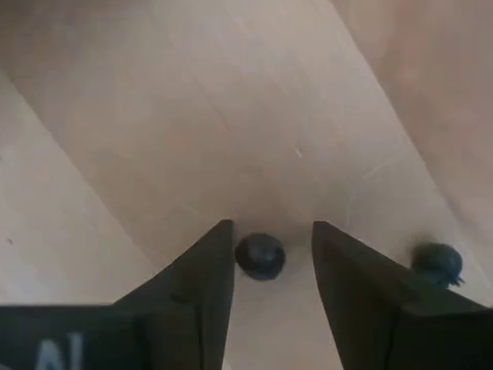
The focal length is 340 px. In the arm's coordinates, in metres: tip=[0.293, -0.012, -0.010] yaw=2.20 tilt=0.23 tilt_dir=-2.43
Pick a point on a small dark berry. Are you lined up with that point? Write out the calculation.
Small dark berry: at (258, 255)
Where the gripper would land: (280, 242)
Gap right in the picture ≈ -0.007 m
Gap up in the picture ≈ -0.004 m
Picture right, in the arm's axes = (cos(yaw), sin(yaw)) = (cos(2.20), sin(2.20)) = (-0.589, 0.808)
Picture up, in the arm's axes = (-sin(yaw), cos(yaw)) = (-0.808, -0.589)
Move = gap right * picture right + gap up * picture up = -0.007 * (-0.589, 0.808) + (-0.004) * (-0.808, -0.589) = (0.007, -0.003) m
Target = tip + move = (0.293, -0.012) + (0.007, -0.003) = (0.300, -0.015) m
Length of the move = sqrt(0.007^2 + (-0.003)^2) = 0.008 m
Lined up (within 0.02 m)? 0.008 < 0.02, so yes
